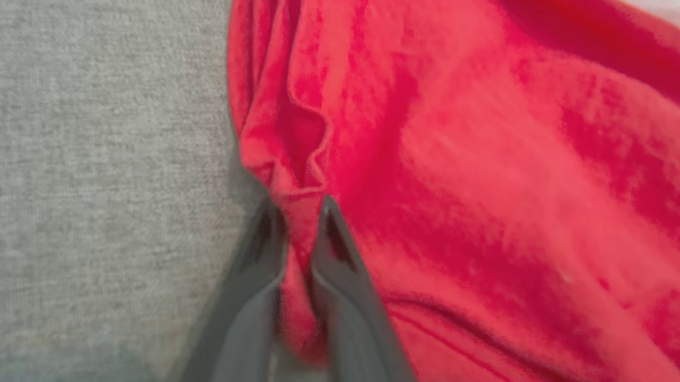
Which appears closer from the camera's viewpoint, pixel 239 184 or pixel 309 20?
pixel 239 184

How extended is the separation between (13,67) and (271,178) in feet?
0.191

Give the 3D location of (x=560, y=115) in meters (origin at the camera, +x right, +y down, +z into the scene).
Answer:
(0.069, -0.024, 0.146)

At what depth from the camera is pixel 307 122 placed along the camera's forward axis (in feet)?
0.334

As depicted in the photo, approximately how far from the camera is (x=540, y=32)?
0.162 metres

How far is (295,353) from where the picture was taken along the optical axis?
0.274 feet

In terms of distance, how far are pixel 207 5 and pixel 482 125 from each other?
0.081 m

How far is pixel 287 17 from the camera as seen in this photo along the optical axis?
116 millimetres

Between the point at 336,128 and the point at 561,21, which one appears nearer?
the point at 336,128

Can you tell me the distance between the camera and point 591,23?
0.538 feet

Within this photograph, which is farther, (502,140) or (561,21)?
(561,21)

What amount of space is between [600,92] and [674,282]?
62 millimetres

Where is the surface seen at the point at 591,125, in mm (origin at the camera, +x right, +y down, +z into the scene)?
(78, -21, 146)

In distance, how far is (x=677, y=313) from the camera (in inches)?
4.65

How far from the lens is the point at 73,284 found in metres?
0.070

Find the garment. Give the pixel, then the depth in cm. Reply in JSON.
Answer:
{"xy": [517, 189], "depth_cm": 11.4}

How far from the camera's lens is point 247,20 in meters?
0.113
